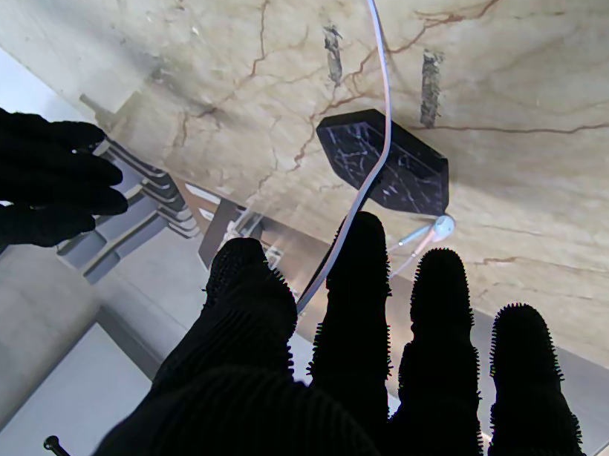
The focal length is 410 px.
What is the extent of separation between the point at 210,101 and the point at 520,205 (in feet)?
0.885

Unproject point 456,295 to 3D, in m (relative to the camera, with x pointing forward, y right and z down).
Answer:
(0.119, 0.046, 0.020)

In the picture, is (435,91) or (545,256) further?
(545,256)

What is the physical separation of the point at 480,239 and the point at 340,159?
0.119 m

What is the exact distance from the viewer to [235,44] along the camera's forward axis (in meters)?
0.258

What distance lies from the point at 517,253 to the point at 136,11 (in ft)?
1.049

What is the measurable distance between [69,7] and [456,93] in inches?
14.08

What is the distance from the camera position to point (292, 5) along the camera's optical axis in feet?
0.639

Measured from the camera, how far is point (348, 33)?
18.8 cm

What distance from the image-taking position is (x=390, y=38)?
17.4 cm

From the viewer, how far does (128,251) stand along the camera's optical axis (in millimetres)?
858

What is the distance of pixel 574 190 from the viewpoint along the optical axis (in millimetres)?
186

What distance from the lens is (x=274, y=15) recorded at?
209 millimetres

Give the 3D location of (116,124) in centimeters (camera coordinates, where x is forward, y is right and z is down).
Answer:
(71.3, -31.3, -17.3)

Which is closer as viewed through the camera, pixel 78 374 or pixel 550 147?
pixel 550 147

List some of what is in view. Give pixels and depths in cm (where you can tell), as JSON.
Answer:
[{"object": "earbud", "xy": [443, 226], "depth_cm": 29.2}, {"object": "cable", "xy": [387, 107]}]

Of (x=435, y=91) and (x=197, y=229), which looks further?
(x=197, y=229)

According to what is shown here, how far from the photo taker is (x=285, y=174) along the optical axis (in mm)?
427
